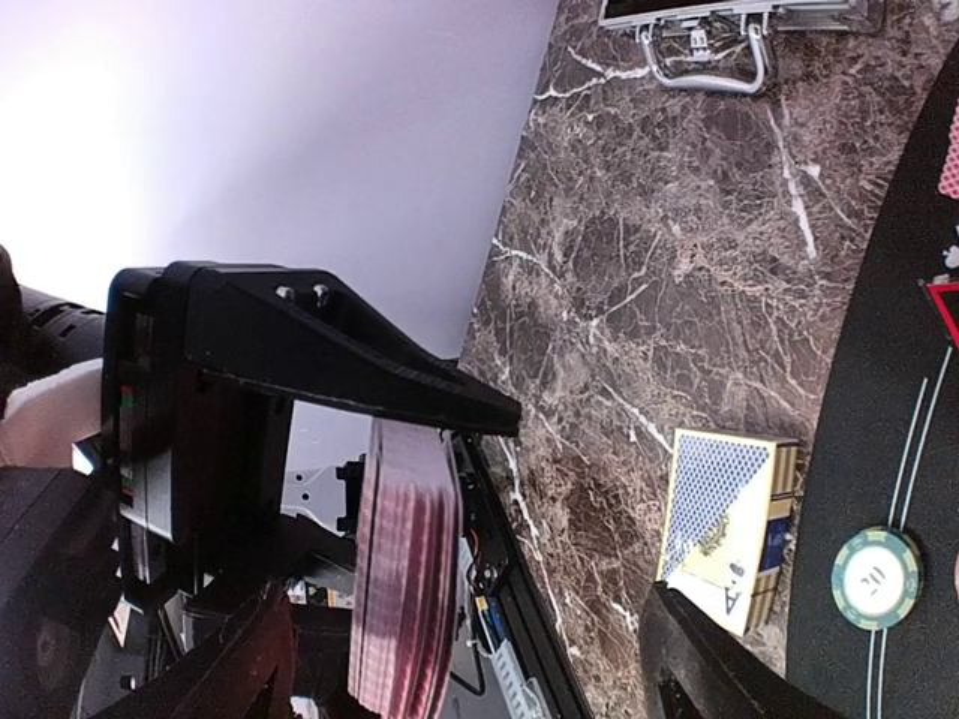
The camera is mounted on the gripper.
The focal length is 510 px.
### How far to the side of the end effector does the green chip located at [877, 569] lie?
0.154 metres right

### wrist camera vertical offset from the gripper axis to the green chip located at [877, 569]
0.044 metres down

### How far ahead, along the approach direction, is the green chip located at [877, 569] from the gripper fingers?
0.030 metres

